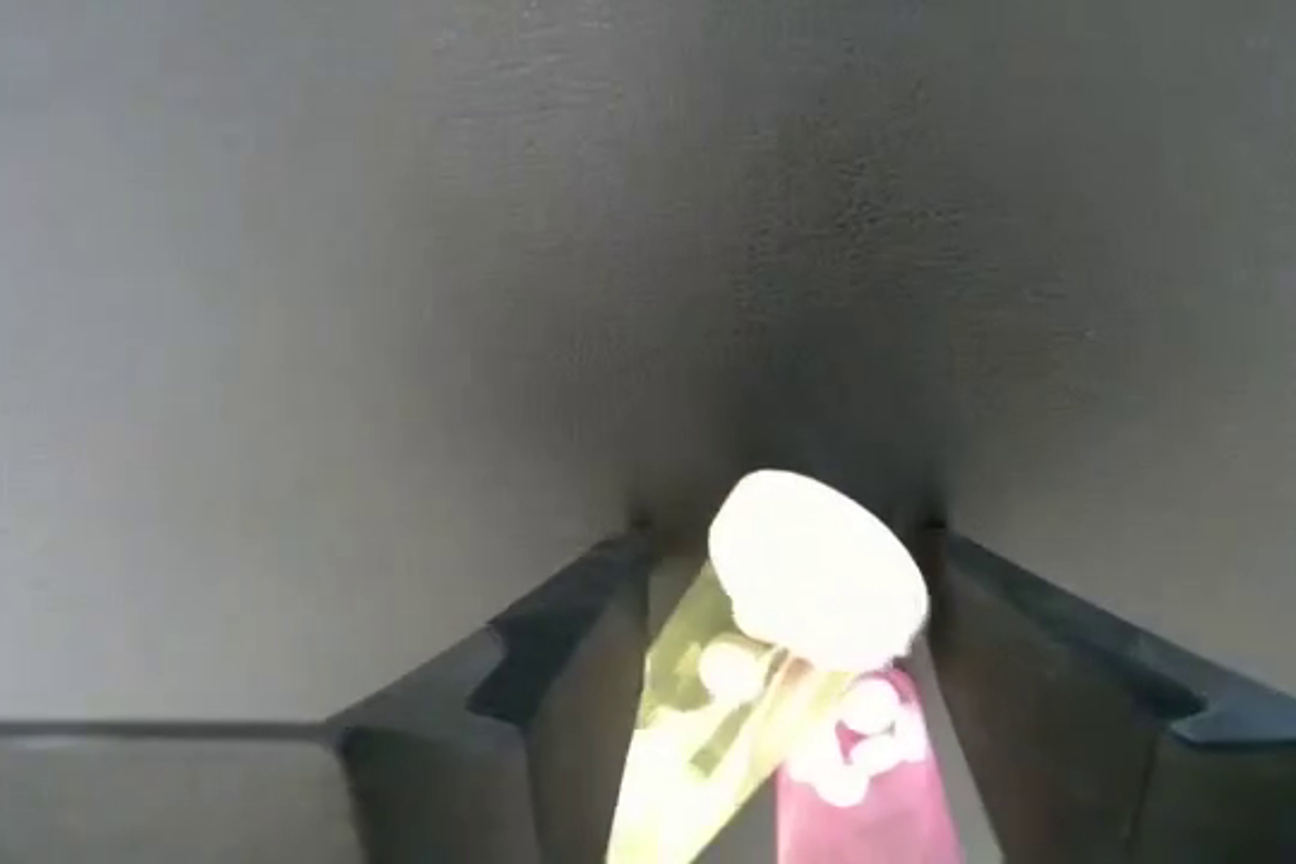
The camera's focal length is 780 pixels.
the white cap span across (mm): 29
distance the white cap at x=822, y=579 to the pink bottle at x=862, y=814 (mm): 27
